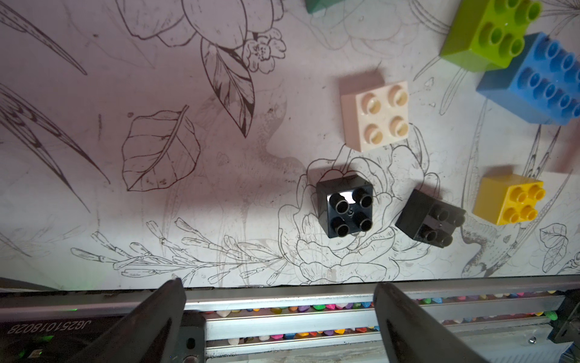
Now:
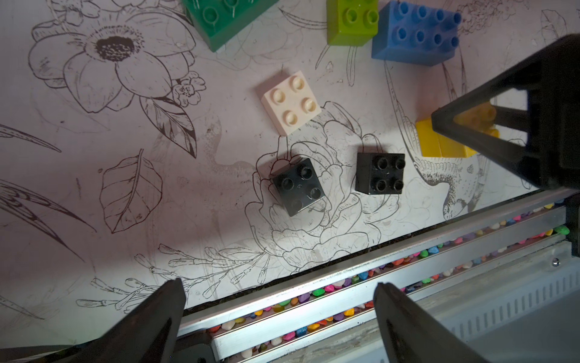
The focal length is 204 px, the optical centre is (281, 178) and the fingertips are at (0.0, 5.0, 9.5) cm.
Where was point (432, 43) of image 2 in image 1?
[556, 103]
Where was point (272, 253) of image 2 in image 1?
[290, 261]
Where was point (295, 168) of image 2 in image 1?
[352, 189]
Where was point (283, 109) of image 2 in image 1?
[369, 121]
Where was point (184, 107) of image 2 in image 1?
[252, 72]
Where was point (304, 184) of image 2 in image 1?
[356, 210]
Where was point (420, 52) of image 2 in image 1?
[535, 107]
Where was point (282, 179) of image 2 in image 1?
[338, 200]
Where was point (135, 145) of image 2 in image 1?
[180, 99]
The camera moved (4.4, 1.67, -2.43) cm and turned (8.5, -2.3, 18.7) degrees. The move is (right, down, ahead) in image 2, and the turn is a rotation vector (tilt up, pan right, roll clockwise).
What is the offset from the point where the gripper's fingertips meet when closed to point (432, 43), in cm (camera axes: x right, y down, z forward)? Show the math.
In image 1: (556, 103)
Lens distortion: small
Corrected for the turn = (556, 103) rotated by (-8.5, 2.3, -18.7) degrees = (525, 50)
Disparity in x = 525 - 432 = 93 px
Pixels from centre = 525 - 281 = 244 px
Depth = (focal length * move right - pixels from centre * move ahead) / disparity = (204 * 4.4 - 244 * (-2.43)) / 93 = (897.6 - (-592.92)) / 93 = 1490.52 / 93 = 16.0 cm
Right of the camera ≈ 11.9 cm
Down from the camera ≈ -10.0 cm
Offset = (right, down, depth) - fingertips = (11.9, -10.0, 16.0) - (0.0, 5.0, 9.5) = (11.9, -15.0, 6.5) cm
Between the fingers? no
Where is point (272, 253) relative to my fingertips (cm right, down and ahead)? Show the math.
In image 1: (290, 261)
Lens distortion: small
Corrected for the turn = (290, 261) rotated by (-8.5, 2.3, -18.7) degrees = (332, 289)
Disparity in x = 332 - 272 = 60 px
Pixels from centre = 332 - 281 = 51 px
Depth = (focal length * move right - pixels from centre * move ahead) / disparity = (204 * 4.4 - 51 * (-2.43)) / 60 = (897.6 - (-123.93)) / 60 = 1021.53 / 60 = 17.0 cm
Right of the camera ≈ -0.7 cm
Down from the camera ≈ 5.9 cm
Offset = (right, down, depth) - fingertips = (-0.7, 5.9, 17.0) - (0.0, 5.0, 9.5) = (-0.7, 0.9, 7.5) cm
Between the fingers? no
